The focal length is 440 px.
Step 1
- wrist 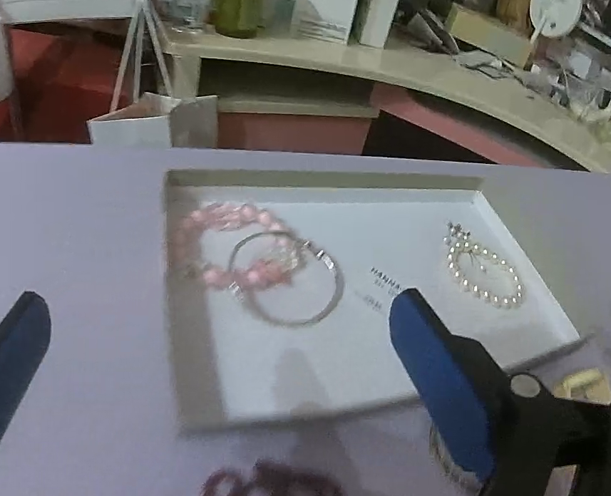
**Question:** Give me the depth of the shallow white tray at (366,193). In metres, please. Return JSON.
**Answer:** {"value_m": 0.366}

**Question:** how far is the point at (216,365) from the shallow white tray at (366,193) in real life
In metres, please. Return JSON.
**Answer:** {"value_m": 0.200}

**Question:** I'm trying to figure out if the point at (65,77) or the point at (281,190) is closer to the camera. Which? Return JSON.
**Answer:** {"value": "point at (281,190)"}

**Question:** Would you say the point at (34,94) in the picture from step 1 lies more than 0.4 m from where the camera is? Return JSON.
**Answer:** {"value": true}

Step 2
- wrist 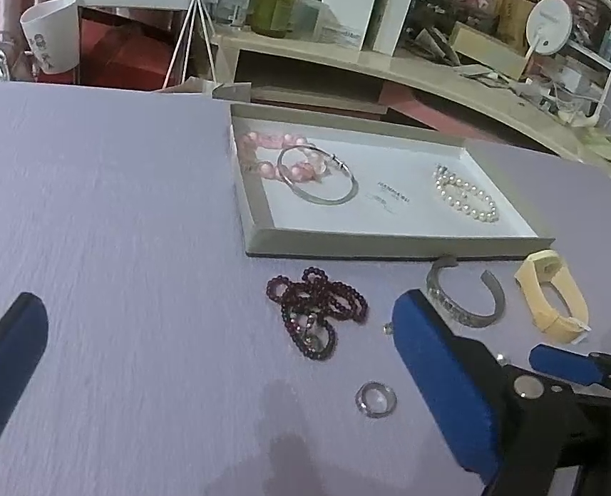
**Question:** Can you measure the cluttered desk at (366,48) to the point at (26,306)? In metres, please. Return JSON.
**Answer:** {"value_m": 0.939}

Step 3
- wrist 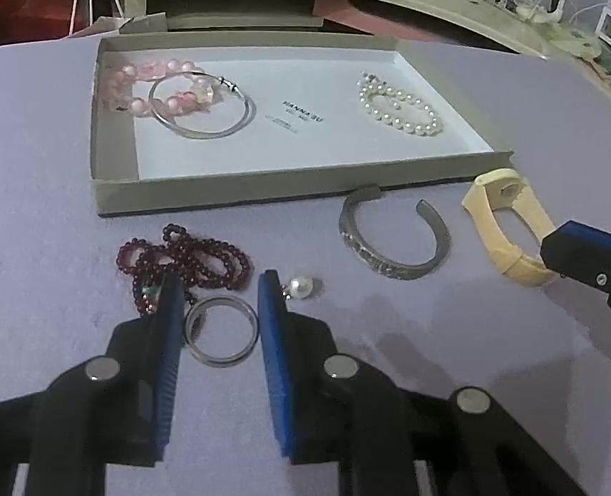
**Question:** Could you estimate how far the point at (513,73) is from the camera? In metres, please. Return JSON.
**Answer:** {"value_m": 0.505}

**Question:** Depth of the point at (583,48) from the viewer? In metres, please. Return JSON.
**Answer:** {"value_m": 0.719}

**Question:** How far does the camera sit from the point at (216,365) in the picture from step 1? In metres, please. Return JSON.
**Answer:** {"value_m": 0.232}

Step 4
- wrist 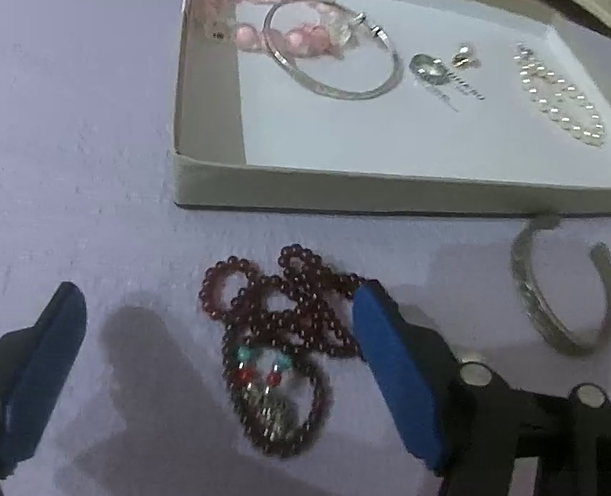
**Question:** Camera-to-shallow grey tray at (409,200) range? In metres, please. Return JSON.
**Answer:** {"value_m": 0.159}

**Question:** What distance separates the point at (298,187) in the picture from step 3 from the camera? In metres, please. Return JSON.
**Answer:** {"value_m": 0.254}

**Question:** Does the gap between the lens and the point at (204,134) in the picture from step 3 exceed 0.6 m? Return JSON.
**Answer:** {"value": false}

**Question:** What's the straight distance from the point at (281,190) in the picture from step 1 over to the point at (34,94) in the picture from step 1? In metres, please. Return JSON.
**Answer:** {"value_m": 0.454}

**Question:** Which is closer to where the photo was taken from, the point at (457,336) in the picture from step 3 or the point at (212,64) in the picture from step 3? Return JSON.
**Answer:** {"value": "point at (457,336) in the picture from step 3"}

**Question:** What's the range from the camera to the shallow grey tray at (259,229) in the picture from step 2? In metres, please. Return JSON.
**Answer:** {"value_m": 0.282}

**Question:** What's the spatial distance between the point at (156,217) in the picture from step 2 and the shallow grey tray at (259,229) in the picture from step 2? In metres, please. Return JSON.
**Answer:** {"value_m": 0.081}

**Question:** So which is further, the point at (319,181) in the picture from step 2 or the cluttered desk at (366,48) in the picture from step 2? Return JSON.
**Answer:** {"value": "cluttered desk at (366,48) in the picture from step 2"}

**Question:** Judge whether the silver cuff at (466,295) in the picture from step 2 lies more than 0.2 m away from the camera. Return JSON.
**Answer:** {"value": true}

